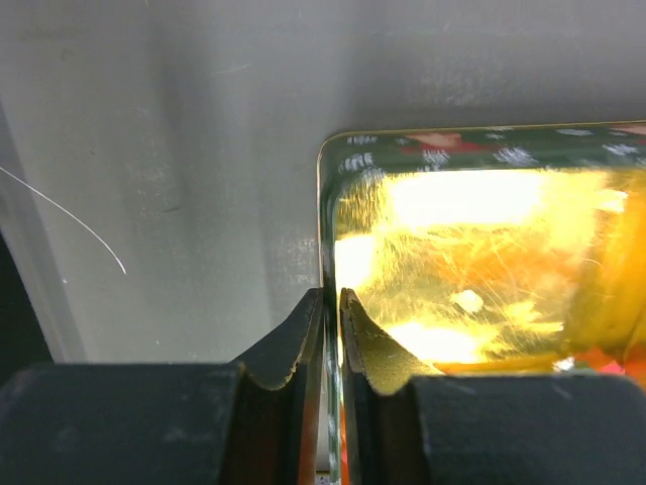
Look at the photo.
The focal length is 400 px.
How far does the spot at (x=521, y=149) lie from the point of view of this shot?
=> 5.2 in
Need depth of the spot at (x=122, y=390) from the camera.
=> 1.3 in
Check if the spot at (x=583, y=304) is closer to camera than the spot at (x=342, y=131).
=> no
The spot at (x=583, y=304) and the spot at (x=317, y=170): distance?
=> 5.7 in
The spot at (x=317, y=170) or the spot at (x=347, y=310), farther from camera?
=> the spot at (x=317, y=170)
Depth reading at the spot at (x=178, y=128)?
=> 6.0 in
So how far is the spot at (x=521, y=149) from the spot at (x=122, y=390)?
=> 5.3 in
